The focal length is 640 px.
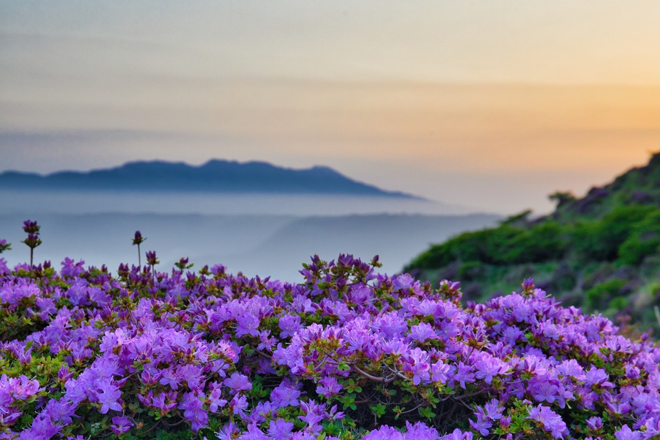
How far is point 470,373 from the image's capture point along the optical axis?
3.28 metres

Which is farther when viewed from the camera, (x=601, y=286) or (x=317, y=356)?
(x=601, y=286)

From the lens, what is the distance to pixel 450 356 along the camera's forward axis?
3391mm

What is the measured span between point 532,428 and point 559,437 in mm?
155

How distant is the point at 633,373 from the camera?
3.99m

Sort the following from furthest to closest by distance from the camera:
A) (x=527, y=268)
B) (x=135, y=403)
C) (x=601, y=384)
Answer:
(x=527, y=268), (x=601, y=384), (x=135, y=403)

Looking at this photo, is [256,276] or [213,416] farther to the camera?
[256,276]

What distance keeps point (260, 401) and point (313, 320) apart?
1.97ft

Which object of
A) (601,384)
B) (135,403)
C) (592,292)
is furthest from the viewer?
(592,292)

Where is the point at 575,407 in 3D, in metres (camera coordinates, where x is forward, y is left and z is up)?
(3.75, -1.44, -1.10)

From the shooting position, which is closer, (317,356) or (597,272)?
(317,356)

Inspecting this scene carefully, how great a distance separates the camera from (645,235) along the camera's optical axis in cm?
1653

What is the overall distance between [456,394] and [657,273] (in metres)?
13.7

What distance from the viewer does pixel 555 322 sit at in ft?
14.6

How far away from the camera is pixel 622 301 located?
1360 centimetres

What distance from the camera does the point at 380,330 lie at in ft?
11.3

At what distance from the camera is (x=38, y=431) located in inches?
118

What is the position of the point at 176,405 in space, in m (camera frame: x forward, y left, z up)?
(3.01, 0.72, -0.88)

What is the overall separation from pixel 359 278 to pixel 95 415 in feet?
5.75

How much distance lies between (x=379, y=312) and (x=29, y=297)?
229 cm

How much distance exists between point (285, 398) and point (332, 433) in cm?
33

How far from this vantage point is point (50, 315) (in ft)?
13.7

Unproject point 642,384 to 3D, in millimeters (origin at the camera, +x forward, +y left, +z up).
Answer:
(4070, -1990, -1047)
